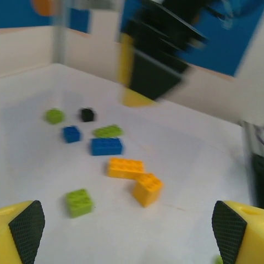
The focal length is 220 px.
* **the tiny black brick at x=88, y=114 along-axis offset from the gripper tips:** 41.0 centimetres
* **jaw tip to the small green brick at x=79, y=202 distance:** 22.9 centimetres
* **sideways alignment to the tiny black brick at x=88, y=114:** 9.1 centimetres left
